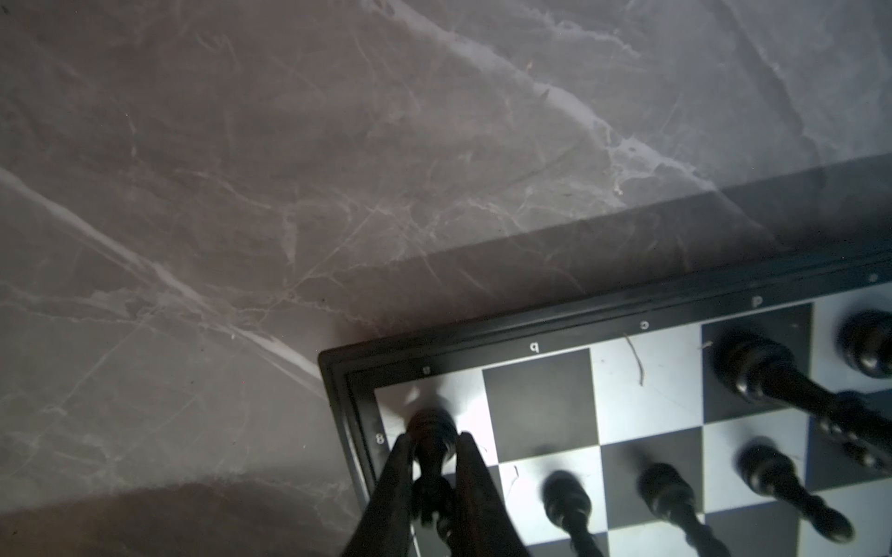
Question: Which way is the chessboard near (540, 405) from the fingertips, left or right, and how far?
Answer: 3.6 centimetres to the right

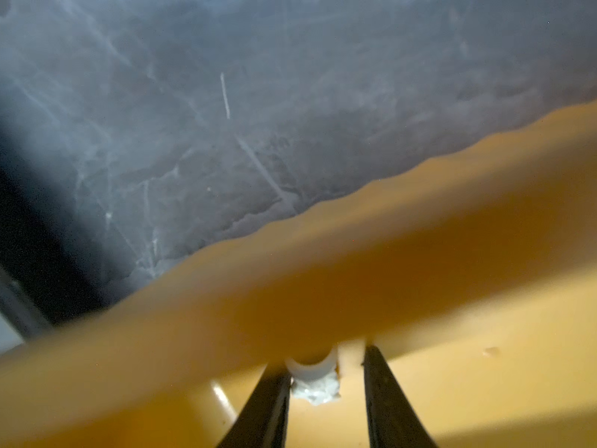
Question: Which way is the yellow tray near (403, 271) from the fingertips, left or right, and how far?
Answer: 2.6 centimetres to the right

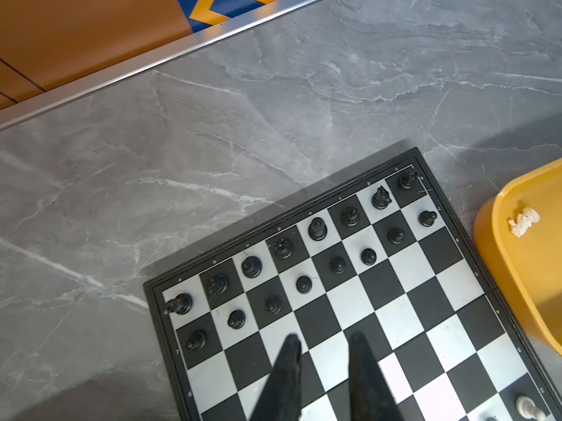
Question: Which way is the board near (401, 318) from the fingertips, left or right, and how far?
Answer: 7.6 centimetres to the right

